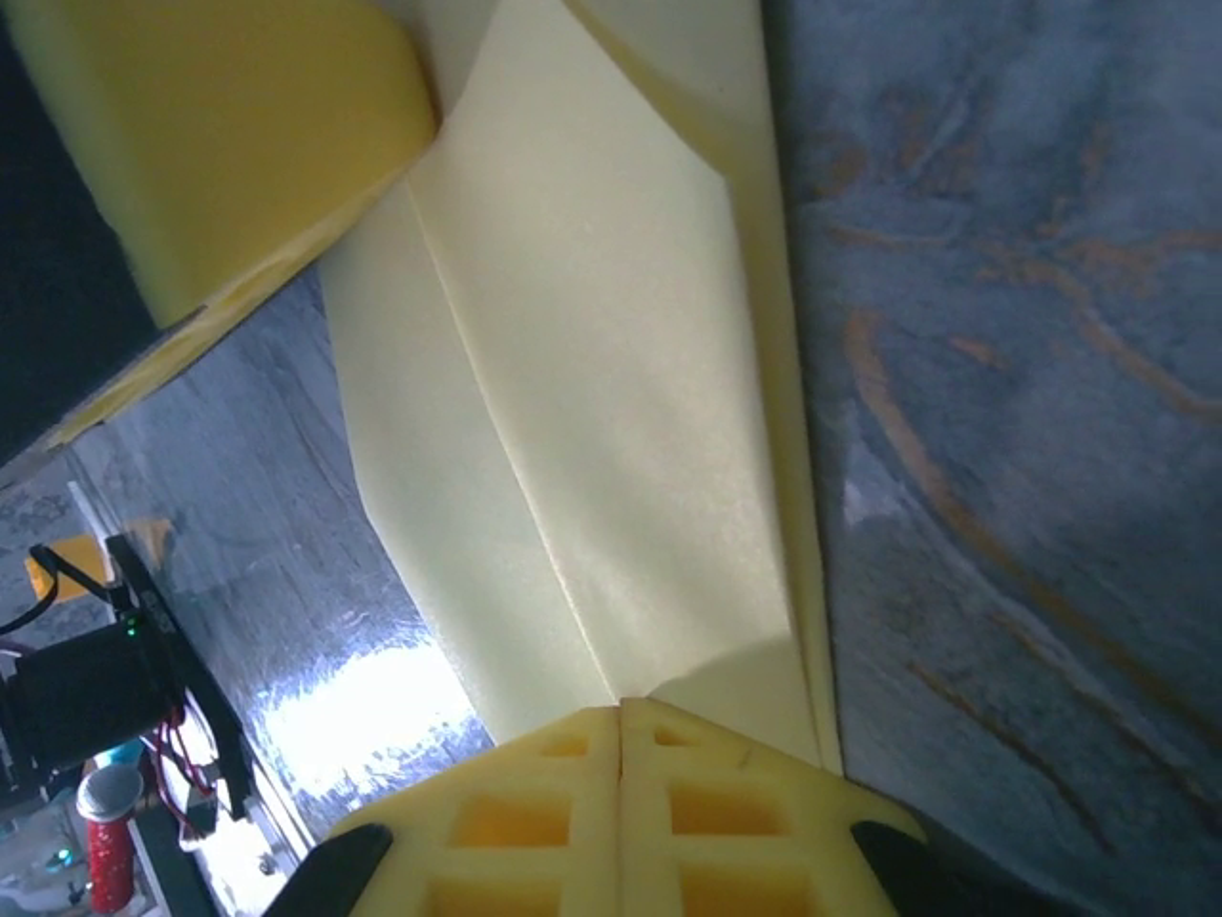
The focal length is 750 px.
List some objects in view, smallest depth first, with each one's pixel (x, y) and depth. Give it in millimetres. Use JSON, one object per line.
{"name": "folded yellow paper", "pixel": [566, 354], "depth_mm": 82}
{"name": "red bottle", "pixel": [107, 797], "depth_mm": 697}

